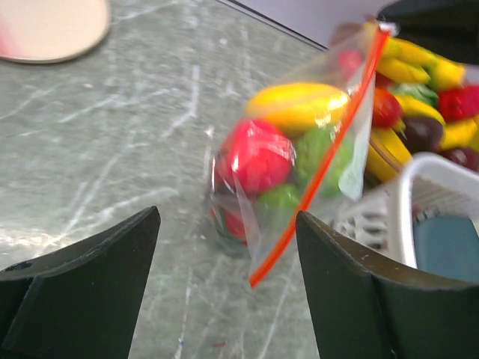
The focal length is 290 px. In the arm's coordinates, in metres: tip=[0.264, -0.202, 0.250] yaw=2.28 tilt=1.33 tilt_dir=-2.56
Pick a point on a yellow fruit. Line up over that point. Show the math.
Yellow fruit: at (300, 106)
Going straight down, the gripper lands at: (142, 269)
Offset right in the picture: about 0.091 m
Offset up in the picture: about 0.131 m
Picture right, in the arm's axes = (cos(yaw), sin(yaw)) = (cos(2.28), sin(2.28)) = (-0.651, 0.759)
Picture up, in the arm's axes = (-sin(yaw), cos(yaw)) = (-0.759, -0.651)
Move = offset right * picture right + offset up * picture up = 0.091 * (-0.651, 0.759) + 0.131 * (-0.759, -0.651) = (-0.159, -0.016) m
Target = tip + move = (0.264, -0.202) + (-0.159, -0.016) = (0.105, -0.218) m
Length of the move = sqrt((-0.159)^2 + (-0.016)^2) = 0.160 m
Already lined up (within 0.02 m)? 0.160 >= 0.02, so no
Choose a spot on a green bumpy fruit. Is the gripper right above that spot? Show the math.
Green bumpy fruit: at (311, 147)
Going straight down, the gripper lands at: (142, 269)
Offset right in the picture: about 0.106 m
Offset up in the picture: about 0.095 m
Picture right, in the arm's axes = (cos(yaw), sin(yaw)) = (cos(2.28), sin(2.28)) = (-0.651, 0.759)
Picture up, in the arm's axes = (-sin(yaw), cos(yaw)) = (-0.759, -0.651)
Move = offset right * picture right + offset up * picture up = 0.106 * (-0.651, 0.759) + 0.095 * (-0.759, -0.651) = (-0.141, 0.019) m
Target = tip + move = (0.264, -0.202) + (-0.141, 0.019) = (0.123, -0.183) m
Length of the move = sqrt((-0.141)^2 + 0.019^2) = 0.142 m
Lined up (within 0.02 m)? 0.142 >= 0.02, so no
